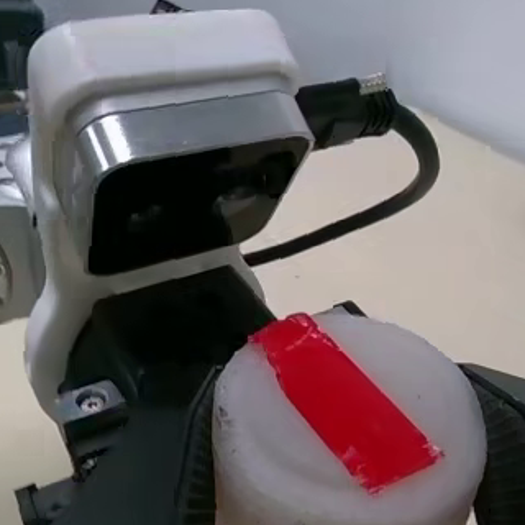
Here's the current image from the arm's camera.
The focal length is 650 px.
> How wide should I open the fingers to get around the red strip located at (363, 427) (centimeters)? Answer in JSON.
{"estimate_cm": 1.0}
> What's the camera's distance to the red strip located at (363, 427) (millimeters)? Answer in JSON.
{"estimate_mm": 84}
